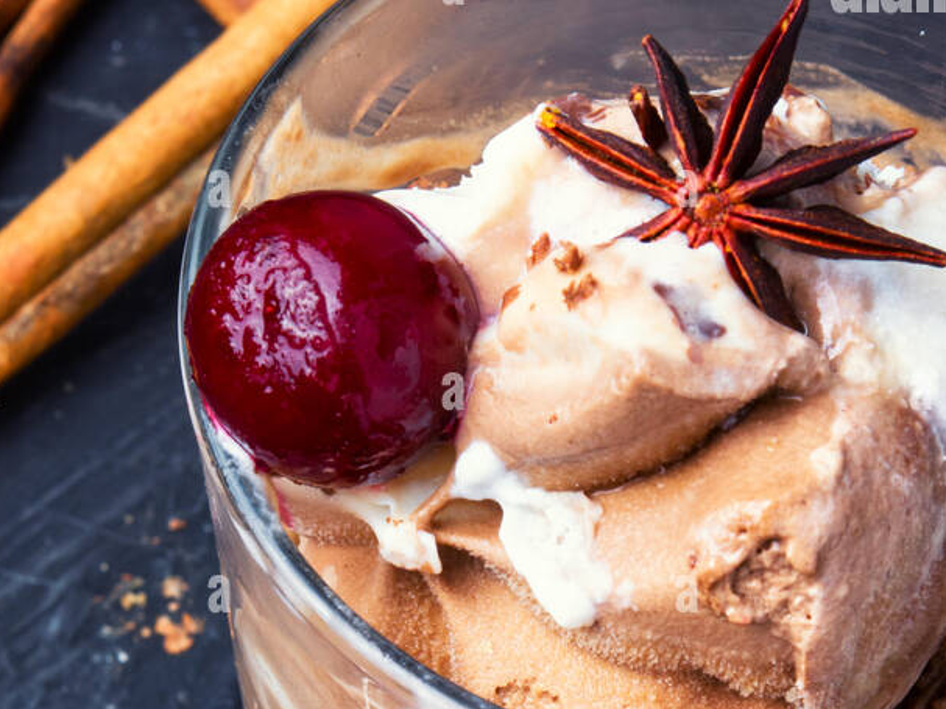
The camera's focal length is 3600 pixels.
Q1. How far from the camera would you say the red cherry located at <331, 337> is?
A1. Approximately 273 mm

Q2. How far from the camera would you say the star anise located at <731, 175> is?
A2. Approximately 283 mm

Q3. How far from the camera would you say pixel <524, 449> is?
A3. Approximately 279 mm

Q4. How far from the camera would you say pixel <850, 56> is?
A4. Approximately 329 mm

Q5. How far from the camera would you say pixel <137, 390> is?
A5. Approximately 377 mm

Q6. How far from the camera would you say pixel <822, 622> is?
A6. Approximately 270 mm

